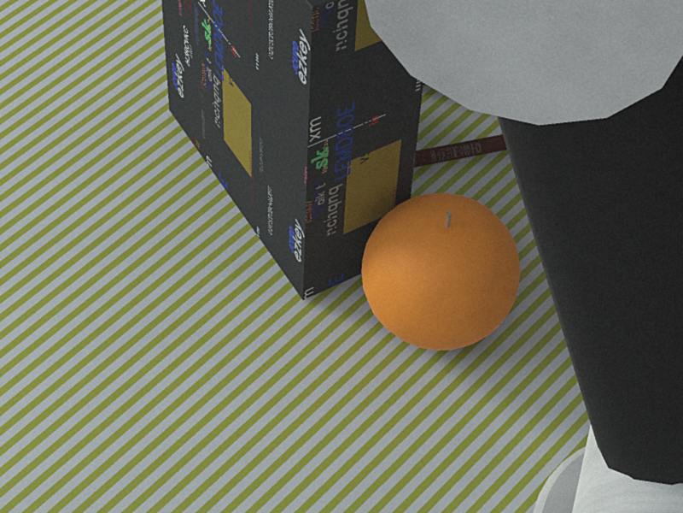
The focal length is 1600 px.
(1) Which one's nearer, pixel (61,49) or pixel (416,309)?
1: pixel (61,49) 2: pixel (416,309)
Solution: 2
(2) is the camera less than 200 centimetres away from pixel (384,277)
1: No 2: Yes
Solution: 2
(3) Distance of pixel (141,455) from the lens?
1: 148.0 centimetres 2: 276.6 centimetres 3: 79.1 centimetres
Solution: 3
